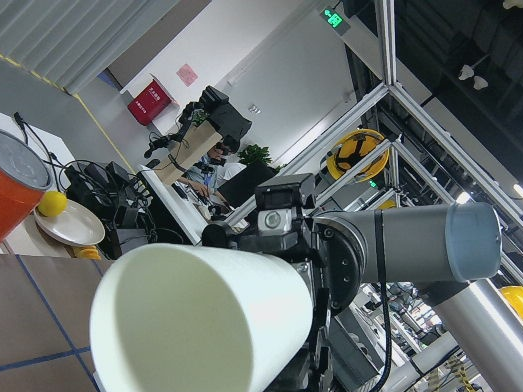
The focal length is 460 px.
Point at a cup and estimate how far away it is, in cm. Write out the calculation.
Location: (197, 325)
Endpoints: (116, 262), (264, 388)
Apparent span = √((264 - 116)² + (388 - 262)²) = 194 px
True span ≈ 7.2 cm
Depth = focal length × true span / apparent span = 460 × 7.2 / 194 = 17.1 cm
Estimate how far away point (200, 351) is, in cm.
18.3
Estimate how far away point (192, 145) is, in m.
2.498
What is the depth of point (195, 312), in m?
0.183
